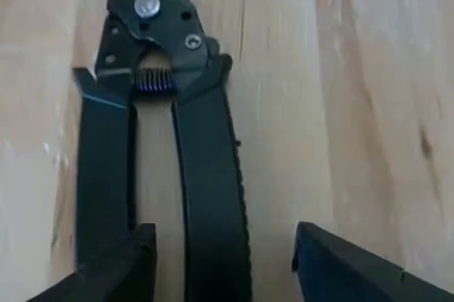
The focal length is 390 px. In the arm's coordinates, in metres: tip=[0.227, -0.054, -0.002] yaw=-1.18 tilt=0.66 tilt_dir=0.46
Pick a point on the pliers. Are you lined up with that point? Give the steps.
Pliers: at (214, 195)
Going straight down, the gripper lands at: (231, 241)
Offset right in the image ~ -0.004 m
Offset up in the image ~ 0.014 m
Image right, in the arm's axes = (cos(yaw), sin(yaw)) = (cos(-1.18), sin(-1.18)) = (0.381, -0.925)
Image up, in the arm's axes = (-sin(yaw), cos(yaw)) = (0.925, 0.381)
Move = offset right * image right + offset up * image up = -0.004 * (0.381, -0.925) + 0.014 * (0.925, 0.381) = (0.011, 0.009) m
Target = tip + move = (0.227, -0.054) + (0.011, 0.009) = (0.238, -0.045) m
Distance to move = sqrt(0.011**2 + 0.009**2) = 0.014 m
Lined up (within 0.02 m)? 0.014 < 0.02, so yes
